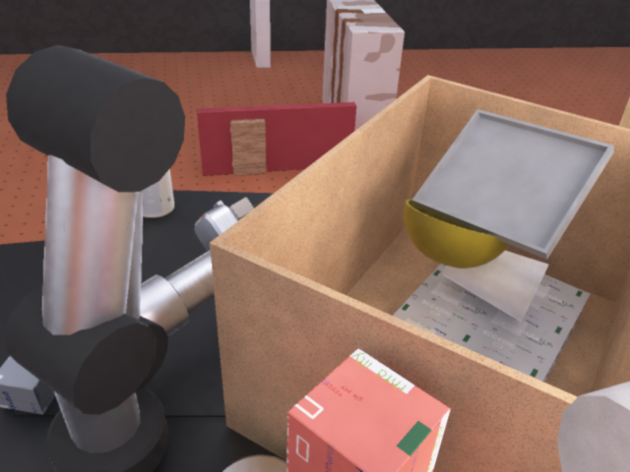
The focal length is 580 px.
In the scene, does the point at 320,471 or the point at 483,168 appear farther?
the point at 483,168

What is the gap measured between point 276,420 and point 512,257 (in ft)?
0.99

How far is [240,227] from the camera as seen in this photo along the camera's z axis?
44.0cm

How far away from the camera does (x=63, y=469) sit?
482mm

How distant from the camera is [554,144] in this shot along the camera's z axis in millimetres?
571

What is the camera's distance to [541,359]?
0.59 meters

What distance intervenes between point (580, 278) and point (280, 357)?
17.70 inches

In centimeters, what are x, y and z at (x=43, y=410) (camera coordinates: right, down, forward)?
(-25.3, 16.3, 56.0)

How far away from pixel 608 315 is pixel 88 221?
595 mm

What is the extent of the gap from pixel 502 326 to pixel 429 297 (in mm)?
86

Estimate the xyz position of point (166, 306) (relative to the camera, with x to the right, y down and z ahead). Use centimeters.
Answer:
(-13.6, 6.5, 54.6)

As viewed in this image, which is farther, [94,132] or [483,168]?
[483,168]

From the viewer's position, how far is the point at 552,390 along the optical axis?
12.86 inches

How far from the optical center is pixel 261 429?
525 mm

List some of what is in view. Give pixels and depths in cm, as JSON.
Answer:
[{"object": "cup", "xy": [502, 281], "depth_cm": 60.4}, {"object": "bowl", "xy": [450, 239], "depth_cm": 54.2}, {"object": "tray", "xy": [514, 180], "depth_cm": 56.8}]

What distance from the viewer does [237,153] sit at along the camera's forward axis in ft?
7.01

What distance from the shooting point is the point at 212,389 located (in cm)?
58.8
